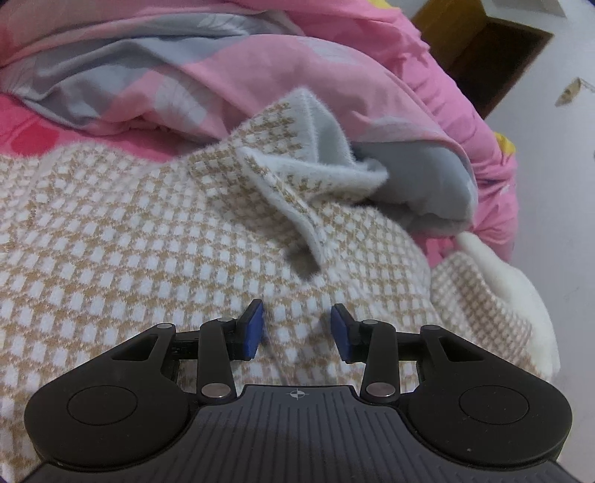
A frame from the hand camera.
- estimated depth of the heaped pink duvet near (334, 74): 20.9 cm
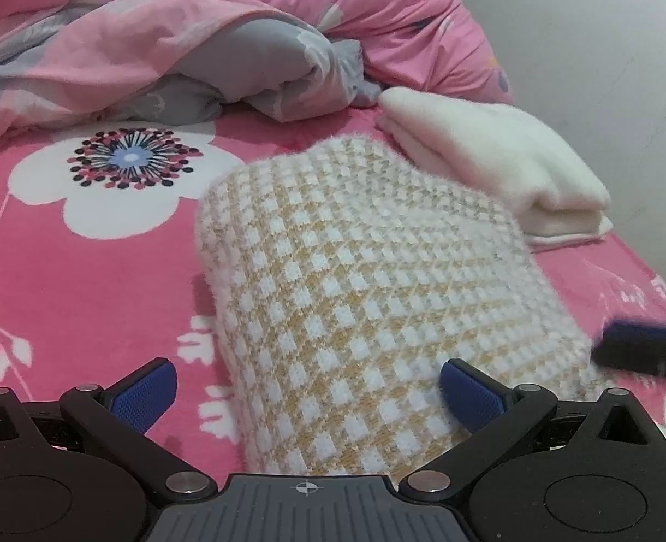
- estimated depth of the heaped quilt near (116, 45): 32.8 cm
